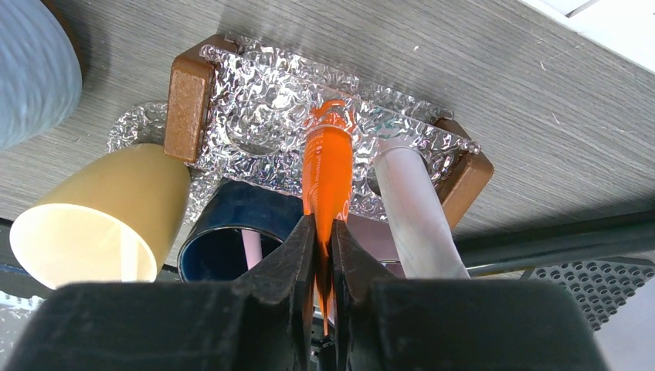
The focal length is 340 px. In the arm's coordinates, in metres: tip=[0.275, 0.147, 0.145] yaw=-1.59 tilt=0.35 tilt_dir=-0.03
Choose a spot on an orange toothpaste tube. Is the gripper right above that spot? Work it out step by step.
Orange toothpaste tube: pixel (330, 124)
Spot straight below the gripper: (324, 122)
Gap right in the image ≈ 0.005 m
Gap up in the image ≈ 0.025 m
Image right, in the arm's axes = (cos(yaw), sin(yaw)) = (cos(-1.59), sin(-1.59)) = (-0.019, -1.000)
Image up, in the arm's axes = (-sin(yaw), cos(yaw)) = (1.000, -0.019)
Move = gap right × image right + gap up × image up = 0.005 × (-0.019, -1.000) + 0.025 × (1.000, -0.019) = (0.025, -0.005) m
Target = tip + move = (0.275, 0.147) + (0.025, -0.005) = (0.300, 0.142) m
Length of the move = √(0.025² + (-0.005)²) = 0.025 m
Lined up (within 0.02 m)? 0.025 ≥ 0.02, so no
